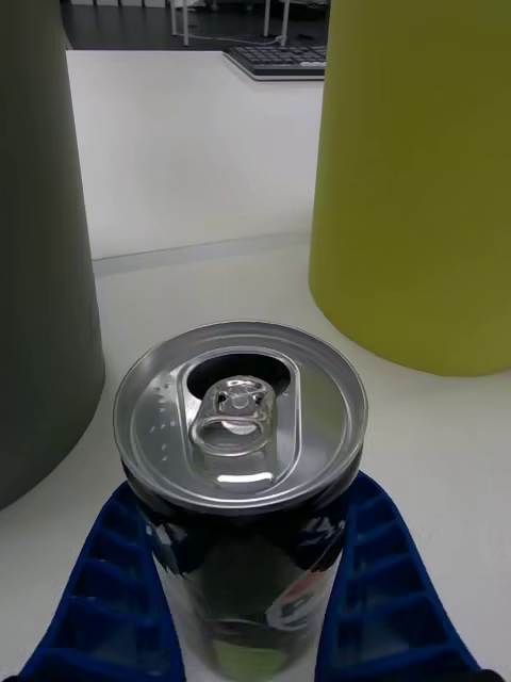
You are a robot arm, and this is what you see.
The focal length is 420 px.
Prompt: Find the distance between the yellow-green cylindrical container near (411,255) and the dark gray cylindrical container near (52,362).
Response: 16.2cm

